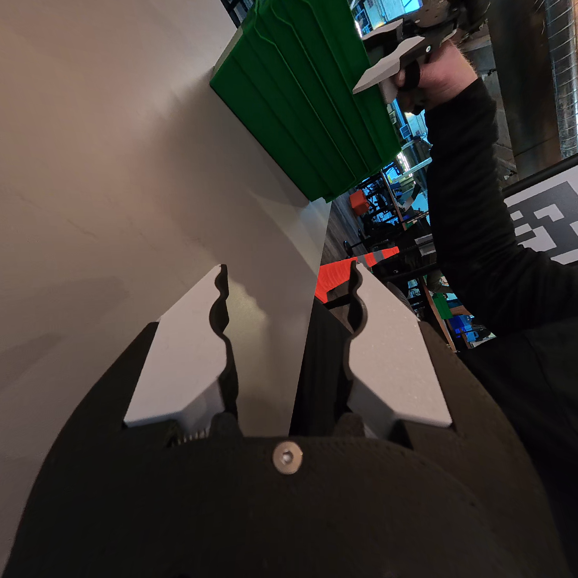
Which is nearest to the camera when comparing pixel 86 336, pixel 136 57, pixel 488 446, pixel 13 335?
pixel 488 446

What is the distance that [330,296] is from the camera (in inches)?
92.03

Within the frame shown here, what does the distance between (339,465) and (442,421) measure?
0.098 ft

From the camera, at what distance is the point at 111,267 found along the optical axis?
0.498 feet

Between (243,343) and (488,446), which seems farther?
(243,343)

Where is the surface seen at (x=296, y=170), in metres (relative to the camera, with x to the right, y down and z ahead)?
(0.015, -0.223, 0.458)

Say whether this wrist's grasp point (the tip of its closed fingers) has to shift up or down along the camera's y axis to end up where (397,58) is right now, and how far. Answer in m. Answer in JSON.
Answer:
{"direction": "up", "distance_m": 0.287}

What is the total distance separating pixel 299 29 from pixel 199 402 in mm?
424

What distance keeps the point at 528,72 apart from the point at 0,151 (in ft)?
15.934

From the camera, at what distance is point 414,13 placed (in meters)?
0.345

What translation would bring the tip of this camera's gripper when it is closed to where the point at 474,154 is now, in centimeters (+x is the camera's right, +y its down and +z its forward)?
(29.7, -20.0, 23.6)

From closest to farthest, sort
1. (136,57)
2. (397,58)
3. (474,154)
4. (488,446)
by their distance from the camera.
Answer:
(488,446) → (136,57) → (397,58) → (474,154)

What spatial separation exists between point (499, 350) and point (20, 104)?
55.5cm

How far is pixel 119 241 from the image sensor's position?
0.533 ft

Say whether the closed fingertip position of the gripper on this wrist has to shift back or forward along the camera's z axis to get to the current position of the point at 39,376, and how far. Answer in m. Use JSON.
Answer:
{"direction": "back", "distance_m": 0.041}

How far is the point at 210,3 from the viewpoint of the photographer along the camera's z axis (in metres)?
0.477

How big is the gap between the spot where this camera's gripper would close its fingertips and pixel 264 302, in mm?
121

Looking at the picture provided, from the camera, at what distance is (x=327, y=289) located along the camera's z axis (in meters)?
2.028

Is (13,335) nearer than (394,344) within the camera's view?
No

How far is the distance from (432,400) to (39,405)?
0.511 feet

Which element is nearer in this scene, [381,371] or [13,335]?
[381,371]

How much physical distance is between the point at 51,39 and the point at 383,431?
316 millimetres

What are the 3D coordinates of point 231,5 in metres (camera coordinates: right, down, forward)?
(-0.644, -3.146, 2.694)

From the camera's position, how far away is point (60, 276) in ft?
0.427

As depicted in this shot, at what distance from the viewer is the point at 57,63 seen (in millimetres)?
173

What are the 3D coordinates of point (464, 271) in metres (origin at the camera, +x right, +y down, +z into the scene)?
(0.330, -0.033, 0.456)

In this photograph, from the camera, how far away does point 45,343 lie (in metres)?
0.116
